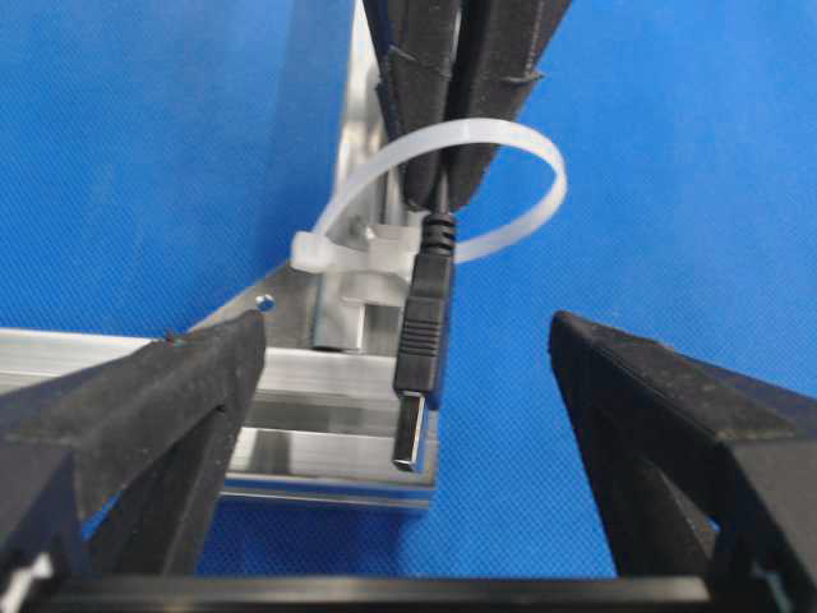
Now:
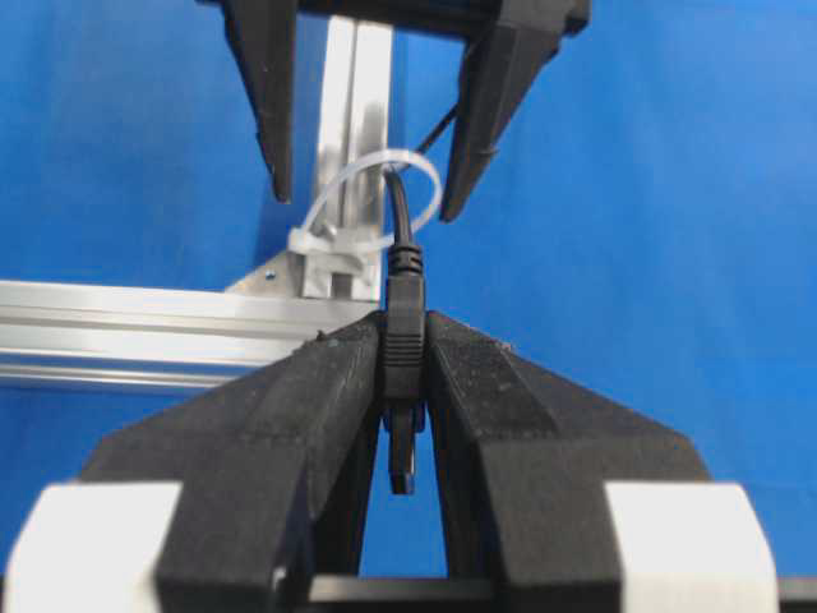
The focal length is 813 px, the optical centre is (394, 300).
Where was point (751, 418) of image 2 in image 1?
out of view
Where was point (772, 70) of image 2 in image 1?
out of view
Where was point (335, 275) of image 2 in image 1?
[369, 308]
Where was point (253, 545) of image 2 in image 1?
on the gripper
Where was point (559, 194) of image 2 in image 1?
[726, 152]
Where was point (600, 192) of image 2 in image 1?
[790, 148]
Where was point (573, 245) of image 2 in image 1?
[749, 238]
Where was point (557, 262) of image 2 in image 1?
[723, 266]
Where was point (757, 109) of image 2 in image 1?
out of view
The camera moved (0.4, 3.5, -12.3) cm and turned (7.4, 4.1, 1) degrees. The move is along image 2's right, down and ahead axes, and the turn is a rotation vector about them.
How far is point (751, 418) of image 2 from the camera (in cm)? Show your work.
Same point in image 1: out of view, so can't triangulate
Estimated depth ≈ 31.8 cm
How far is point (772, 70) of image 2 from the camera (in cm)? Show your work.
Same point in image 1: out of view, so can't triangulate
Estimated depth ≈ 42.9 cm
